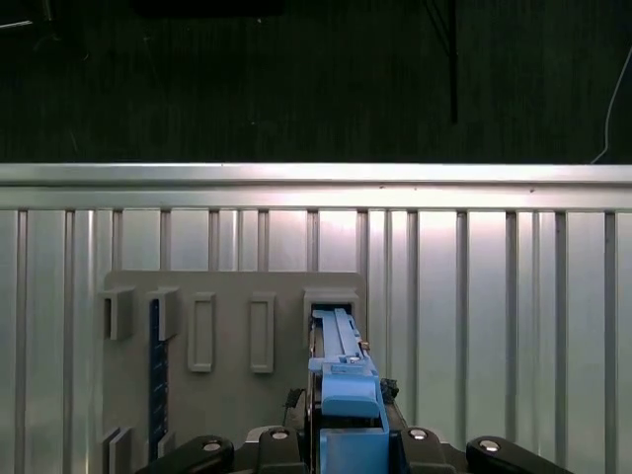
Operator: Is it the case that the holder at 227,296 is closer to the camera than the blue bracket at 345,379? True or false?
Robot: False
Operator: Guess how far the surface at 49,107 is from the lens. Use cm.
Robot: About 115 cm
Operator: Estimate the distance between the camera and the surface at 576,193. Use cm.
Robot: About 31 cm
